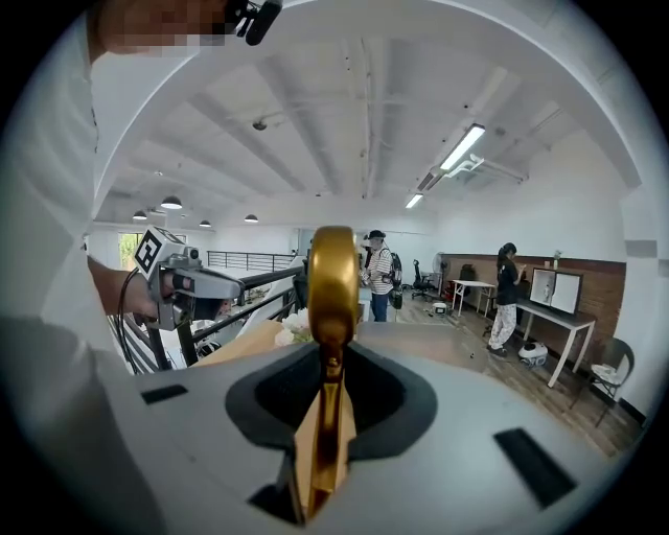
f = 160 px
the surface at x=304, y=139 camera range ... 269.3 cm.
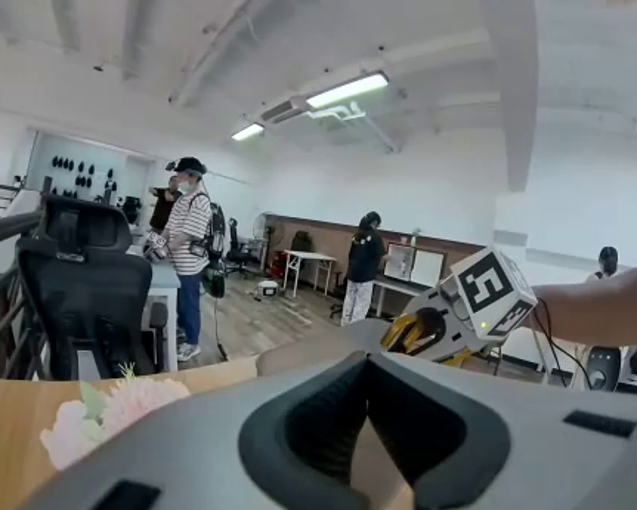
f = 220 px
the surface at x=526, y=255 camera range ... 196.3 cm.
